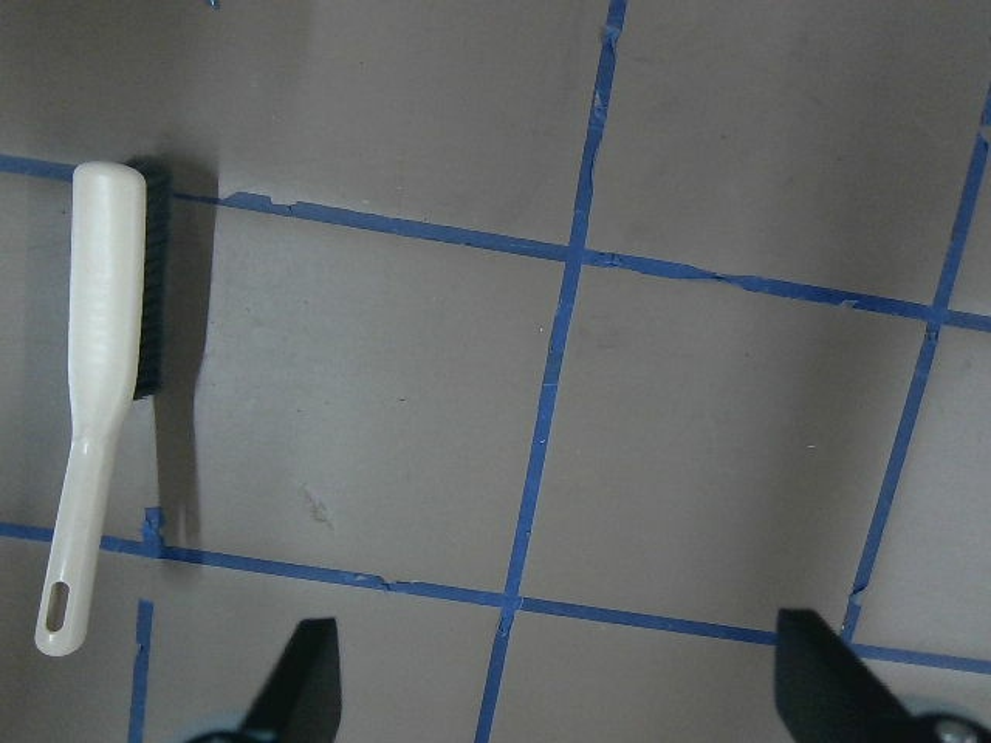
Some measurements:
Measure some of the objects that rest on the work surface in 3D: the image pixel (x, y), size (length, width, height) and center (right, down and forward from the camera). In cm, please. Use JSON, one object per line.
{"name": "white brush", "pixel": [109, 198], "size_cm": [27.4, 4.0, 8.1], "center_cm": [-22.8, 2.0, 42.5]}

